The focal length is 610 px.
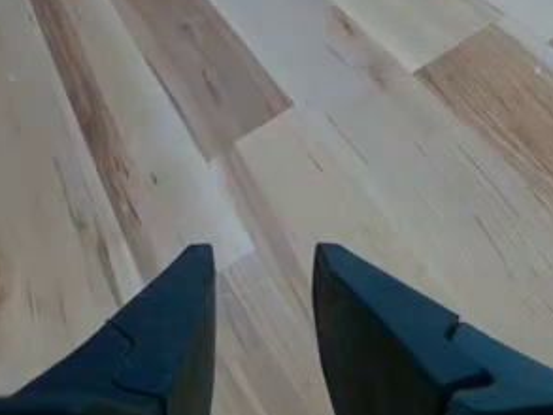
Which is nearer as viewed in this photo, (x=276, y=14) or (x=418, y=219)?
(x=418, y=219)

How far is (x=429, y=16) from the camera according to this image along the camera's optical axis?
0.850 ft

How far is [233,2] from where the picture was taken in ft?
0.992

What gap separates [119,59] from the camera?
1.005 feet

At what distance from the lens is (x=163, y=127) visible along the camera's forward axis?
0.892 feet

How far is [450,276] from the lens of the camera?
20.2cm

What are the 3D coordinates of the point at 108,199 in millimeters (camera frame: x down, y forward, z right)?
(-4, 259, -72)

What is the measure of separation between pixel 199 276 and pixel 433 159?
15.2cm

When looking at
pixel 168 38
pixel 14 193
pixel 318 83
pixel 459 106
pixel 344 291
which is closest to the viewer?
pixel 344 291

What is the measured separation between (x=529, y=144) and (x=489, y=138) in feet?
0.042

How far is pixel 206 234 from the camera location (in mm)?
236

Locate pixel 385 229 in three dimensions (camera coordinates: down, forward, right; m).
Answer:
(0.007, 0.216, 0.037)

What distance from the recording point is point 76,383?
0.060m

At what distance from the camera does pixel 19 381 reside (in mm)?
226

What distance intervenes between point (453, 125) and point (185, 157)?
0.350 feet

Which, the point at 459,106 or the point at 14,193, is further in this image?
the point at 14,193

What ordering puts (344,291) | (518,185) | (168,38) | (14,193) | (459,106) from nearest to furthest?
1. (344,291)
2. (518,185)
3. (459,106)
4. (14,193)
5. (168,38)

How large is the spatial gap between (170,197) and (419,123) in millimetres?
101

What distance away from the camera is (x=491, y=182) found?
0.701 feet

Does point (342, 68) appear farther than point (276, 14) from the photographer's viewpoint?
No

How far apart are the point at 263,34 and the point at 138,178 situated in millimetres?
89

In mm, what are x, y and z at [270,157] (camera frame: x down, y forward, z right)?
(-20, 246, -3)

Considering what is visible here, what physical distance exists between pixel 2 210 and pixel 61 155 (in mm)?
37
